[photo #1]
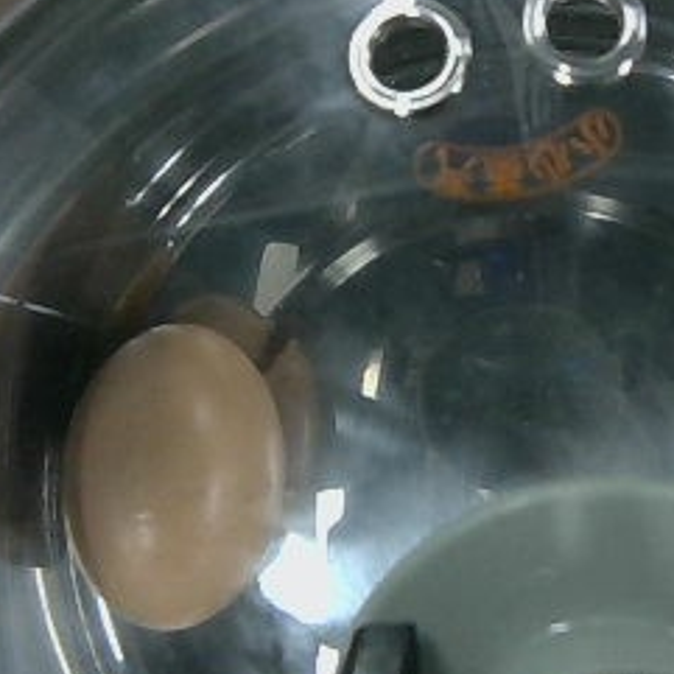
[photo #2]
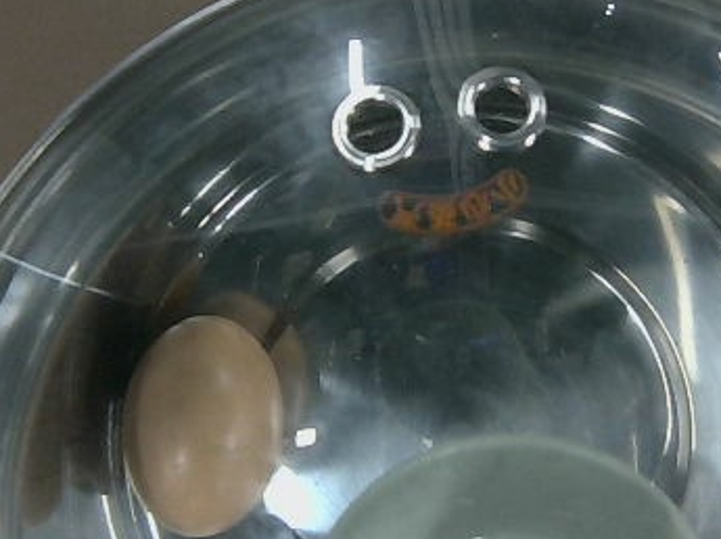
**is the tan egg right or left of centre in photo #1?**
left

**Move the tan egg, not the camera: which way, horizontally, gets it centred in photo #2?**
right

